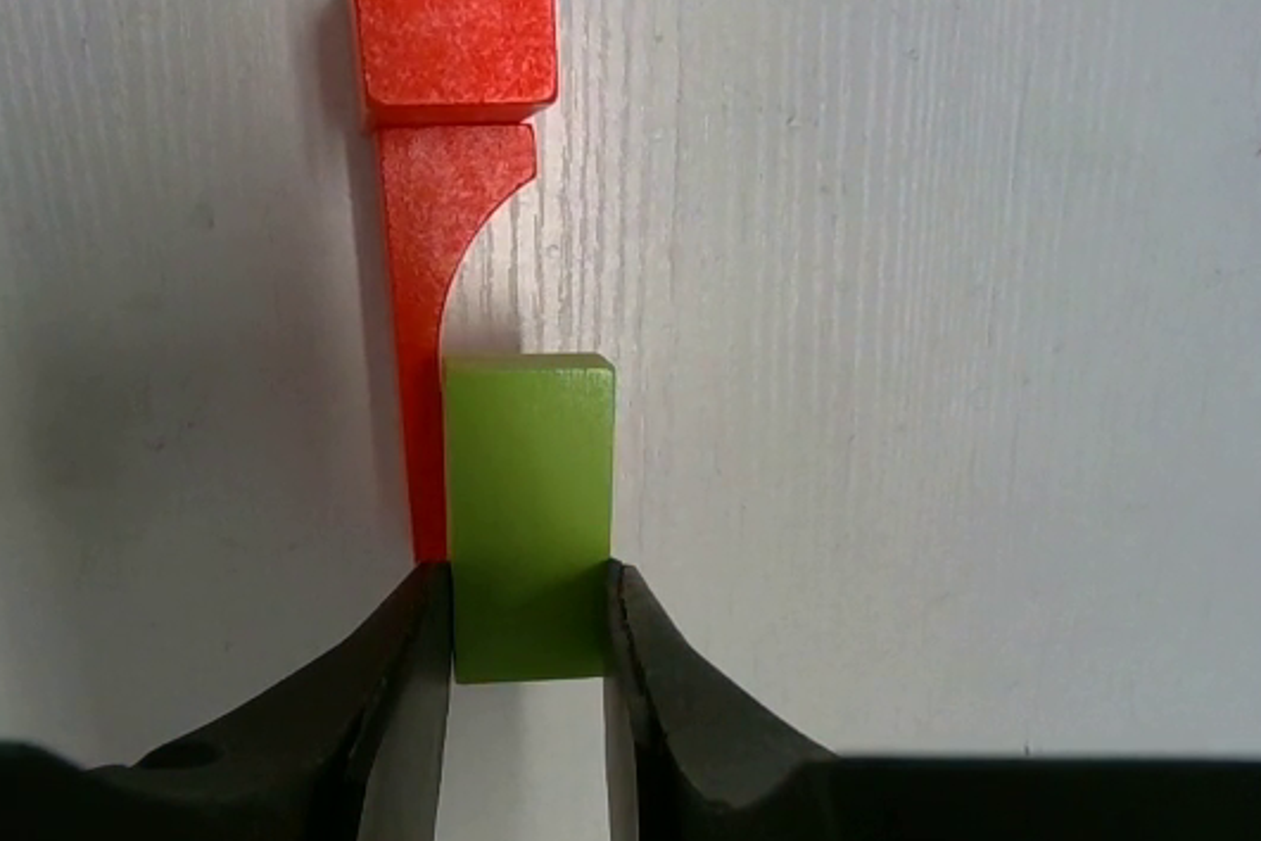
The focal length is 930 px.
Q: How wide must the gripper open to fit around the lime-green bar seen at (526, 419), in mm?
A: 24
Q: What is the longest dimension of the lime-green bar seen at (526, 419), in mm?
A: 50
